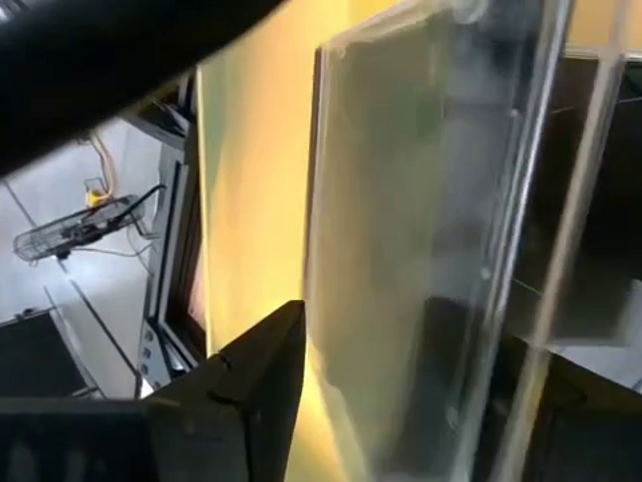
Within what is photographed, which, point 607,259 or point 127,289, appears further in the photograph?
point 127,289

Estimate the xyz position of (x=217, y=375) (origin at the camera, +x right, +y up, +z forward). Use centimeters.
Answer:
(-1.6, -2.1, 6.7)

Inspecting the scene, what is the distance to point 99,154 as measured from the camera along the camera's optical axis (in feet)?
8.67

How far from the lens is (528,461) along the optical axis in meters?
0.06

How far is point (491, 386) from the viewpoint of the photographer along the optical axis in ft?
0.24

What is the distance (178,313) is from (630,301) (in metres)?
0.29

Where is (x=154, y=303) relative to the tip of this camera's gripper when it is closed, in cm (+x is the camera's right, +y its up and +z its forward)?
(-14.0, -2.7, 22.4)

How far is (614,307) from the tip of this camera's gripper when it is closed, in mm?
79

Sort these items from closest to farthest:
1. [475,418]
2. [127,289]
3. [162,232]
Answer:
1. [475,418]
2. [162,232]
3. [127,289]

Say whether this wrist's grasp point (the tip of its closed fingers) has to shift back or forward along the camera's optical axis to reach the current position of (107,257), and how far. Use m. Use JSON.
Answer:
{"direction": "forward", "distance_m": 2.730}

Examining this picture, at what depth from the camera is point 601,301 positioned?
0.430 feet

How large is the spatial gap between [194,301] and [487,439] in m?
0.27

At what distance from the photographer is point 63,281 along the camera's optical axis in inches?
139.52

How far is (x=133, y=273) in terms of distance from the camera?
2.63m

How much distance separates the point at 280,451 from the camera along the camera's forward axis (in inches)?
3.13

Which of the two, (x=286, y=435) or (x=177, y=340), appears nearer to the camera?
(x=286, y=435)

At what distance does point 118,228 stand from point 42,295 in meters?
2.36

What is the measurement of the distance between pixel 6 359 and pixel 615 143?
4.64 metres

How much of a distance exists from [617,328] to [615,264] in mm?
21

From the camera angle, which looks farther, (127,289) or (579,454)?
(127,289)

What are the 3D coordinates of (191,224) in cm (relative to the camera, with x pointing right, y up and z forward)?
(-8.5, 1.1, 28.9)

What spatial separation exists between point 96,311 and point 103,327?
0.417 feet

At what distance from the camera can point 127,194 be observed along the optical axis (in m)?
2.49

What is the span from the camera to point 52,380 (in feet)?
11.89

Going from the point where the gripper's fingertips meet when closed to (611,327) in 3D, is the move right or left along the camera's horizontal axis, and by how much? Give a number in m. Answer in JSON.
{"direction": "right", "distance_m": 0.077}

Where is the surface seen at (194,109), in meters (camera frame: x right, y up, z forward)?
(-0.070, 0.073, 0.242)

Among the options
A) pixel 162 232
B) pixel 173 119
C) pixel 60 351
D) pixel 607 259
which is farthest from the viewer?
pixel 60 351
